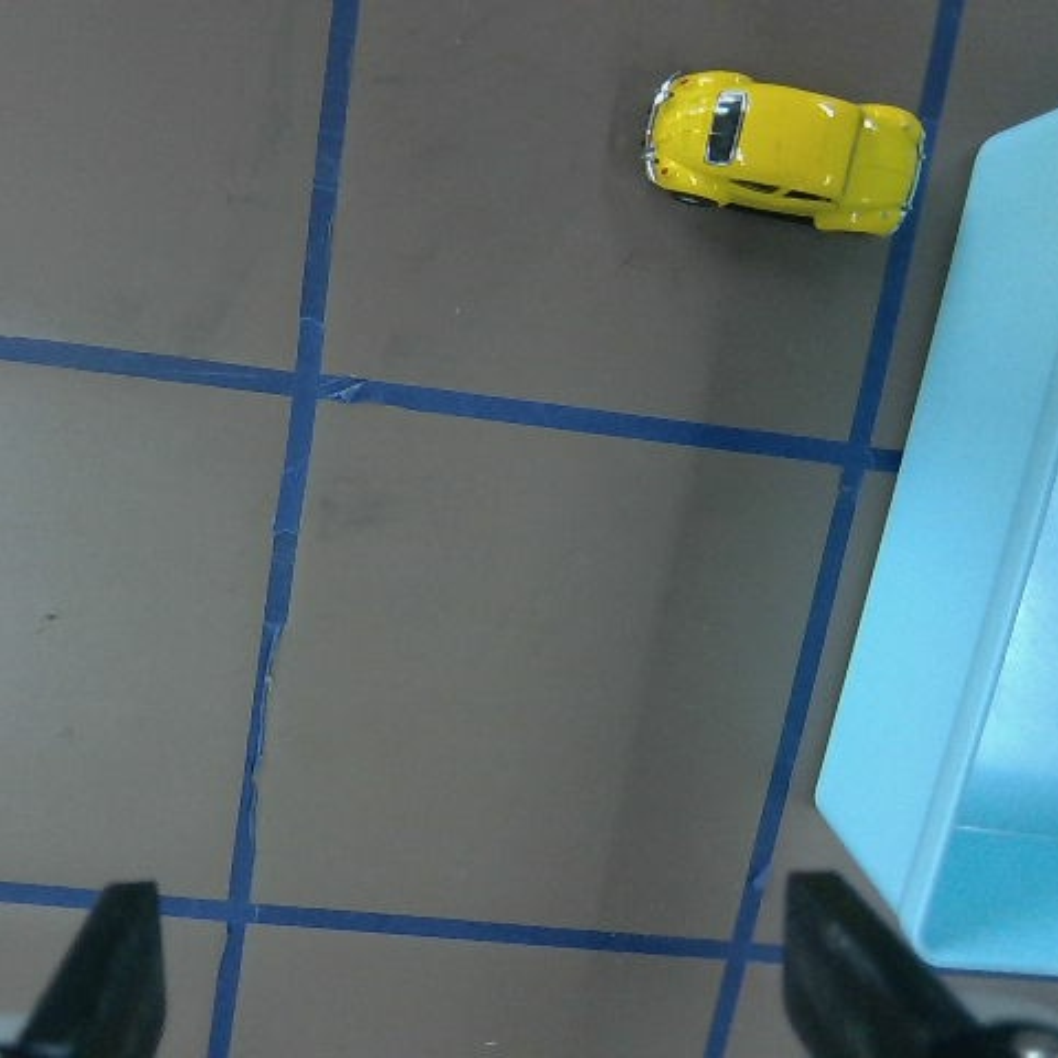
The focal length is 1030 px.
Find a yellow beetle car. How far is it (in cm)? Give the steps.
Pixel: (730, 137)
Endpoints: (646, 124), (918, 179)
Size in the image = √((918 - 646)² + (179 - 124)²) = 278 px
Real size ≈ 10.5 cm
Depth = focal length × real size / size in the image = 1030 × 10.5 / 278 = 38.9 cm
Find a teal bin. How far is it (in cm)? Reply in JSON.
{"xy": [955, 770], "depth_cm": 36.8}
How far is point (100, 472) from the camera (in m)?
0.419
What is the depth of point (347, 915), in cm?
47.1
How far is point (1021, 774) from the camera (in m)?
0.479
